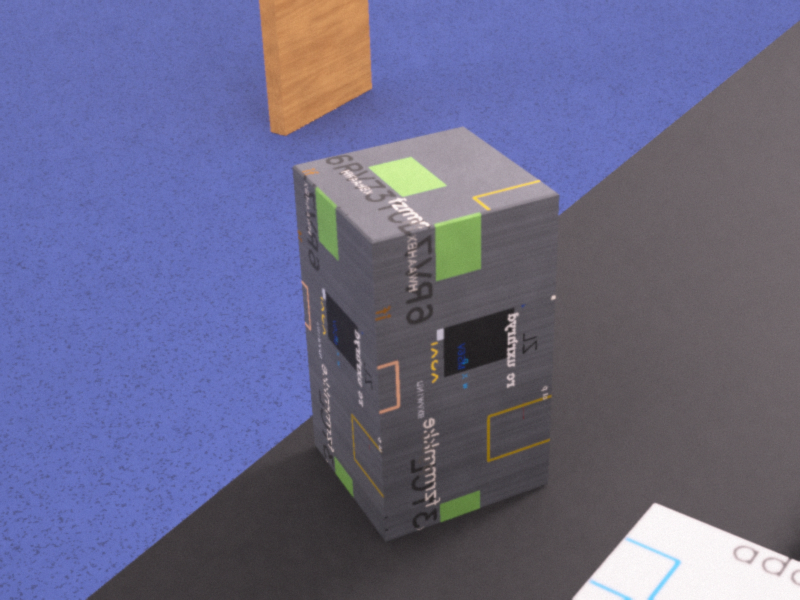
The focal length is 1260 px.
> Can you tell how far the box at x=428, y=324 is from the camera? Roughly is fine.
About 455 mm
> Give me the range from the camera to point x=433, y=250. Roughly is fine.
About 441 mm
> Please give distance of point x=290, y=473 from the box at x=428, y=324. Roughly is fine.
About 119 mm
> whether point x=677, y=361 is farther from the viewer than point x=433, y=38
No
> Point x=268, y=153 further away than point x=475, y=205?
Yes
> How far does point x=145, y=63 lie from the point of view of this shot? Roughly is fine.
About 3380 mm
